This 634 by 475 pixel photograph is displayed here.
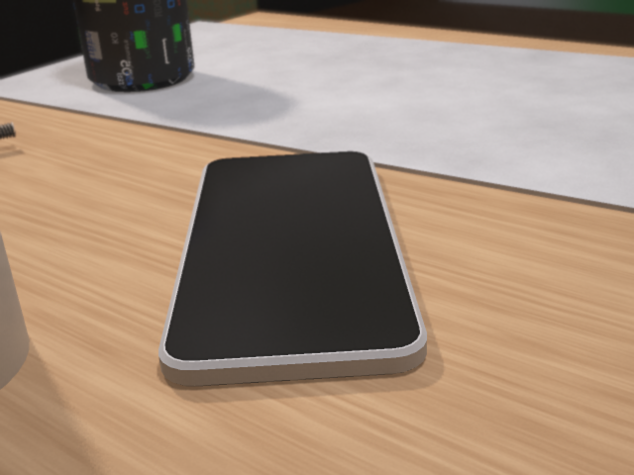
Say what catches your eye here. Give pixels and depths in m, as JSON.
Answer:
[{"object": "phone", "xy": [290, 276], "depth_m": 0.228}]

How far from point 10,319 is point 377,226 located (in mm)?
122

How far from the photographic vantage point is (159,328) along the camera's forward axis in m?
0.221

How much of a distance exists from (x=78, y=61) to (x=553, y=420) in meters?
0.445

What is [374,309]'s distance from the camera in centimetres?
21.0

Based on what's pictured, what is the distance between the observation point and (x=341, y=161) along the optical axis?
1.026 feet

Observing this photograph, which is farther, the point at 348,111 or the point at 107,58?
the point at 107,58

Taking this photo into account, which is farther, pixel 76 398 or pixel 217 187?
pixel 217 187

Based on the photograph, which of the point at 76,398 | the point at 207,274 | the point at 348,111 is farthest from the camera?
the point at 348,111

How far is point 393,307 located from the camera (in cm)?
21.0

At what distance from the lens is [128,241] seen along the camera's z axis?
0.893 feet

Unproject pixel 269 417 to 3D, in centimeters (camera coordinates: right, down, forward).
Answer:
(-1.2, 4.5, 18.3)

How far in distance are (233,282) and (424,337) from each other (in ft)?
0.206

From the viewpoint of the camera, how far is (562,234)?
0.864 feet

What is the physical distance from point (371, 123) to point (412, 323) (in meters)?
0.191

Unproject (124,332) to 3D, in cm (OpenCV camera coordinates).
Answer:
(-5.7, 2.8, 21.9)

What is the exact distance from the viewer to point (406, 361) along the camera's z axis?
19.3cm

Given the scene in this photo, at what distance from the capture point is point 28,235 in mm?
281
